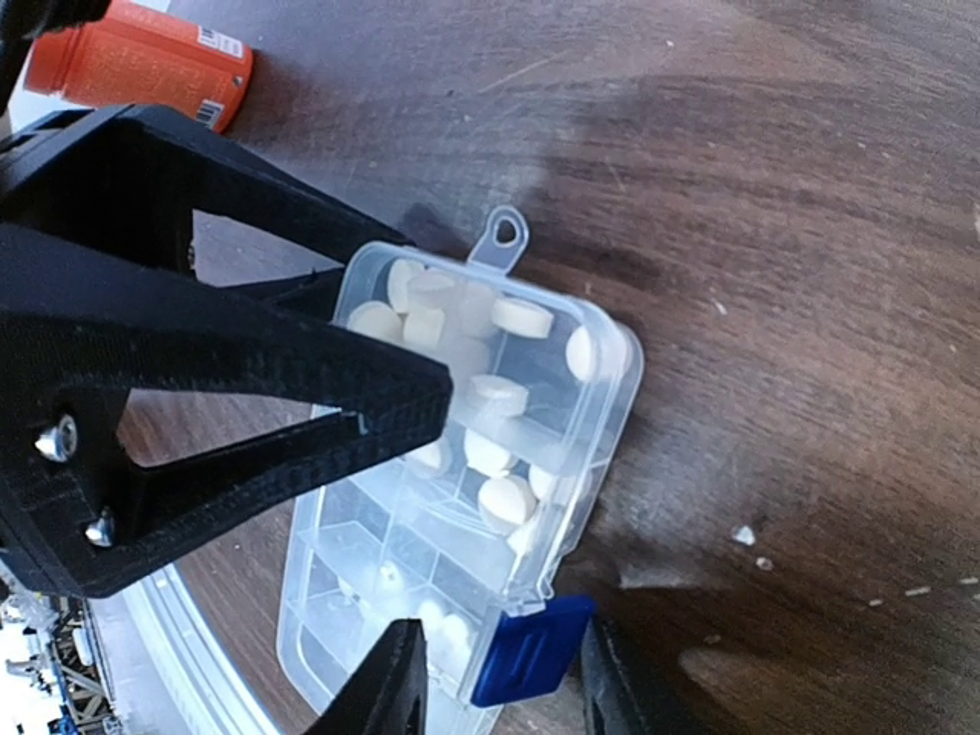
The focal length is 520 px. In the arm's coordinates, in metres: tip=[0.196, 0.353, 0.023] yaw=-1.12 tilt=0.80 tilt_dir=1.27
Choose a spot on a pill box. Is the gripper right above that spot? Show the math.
Pill box: pixel (450, 544)
Going straight down, the gripper lands at: (505, 641)
Offset right in the image ≈ -0.015 m
Offset up in the image ≈ 0.018 m
Image right, in the arm's axes = (cos(yaw), sin(yaw)) = (cos(-1.12), sin(-1.12)) = (0.436, -0.900)
Image up, in the arm's axes = (-sin(yaw), cos(yaw)) = (0.900, 0.436)
Move = offset right × image right + offset up × image up = -0.015 × (0.436, -0.900) + 0.018 × (0.900, 0.436) = (0.010, 0.021) m
Goal = tip + move = (0.196, 0.353) + (0.010, 0.021) = (0.206, 0.374) m
Distance to move = √(0.010² + 0.021²) = 0.023 m
Lined up (within 0.02 m)? 0.023 ≥ 0.02, so no
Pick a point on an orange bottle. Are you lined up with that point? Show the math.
Orange bottle: pixel (141, 54)
Going straight down, the gripper lands at: (505, 641)
Offset right in the image ≈ -0.148 m
Offset up in the image ≈ 0.195 m
Image right, in the arm's axes = (cos(yaw), sin(yaw)) = (cos(-1.12), sin(-1.12)) = (0.436, -0.900)
Image up, in the arm's axes = (-sin(yaw), cos(yaw)) = (0.900, 0.436)
Move = offset right × image right + offset up × image up = -0.148 × (0.436, -0.900) + 0.195 × (0.900, 0.436) = (0.111, 0.218) m
Goal = tip + move = (0.196, 0.353) + (0.111, 0.218) = (0.307, 0.571) m
Distance to move = √(0.111² + 0.218²) = 0.245 m
Lined up (within 0.02 m)? 0.245 ≥ 0.02, so no
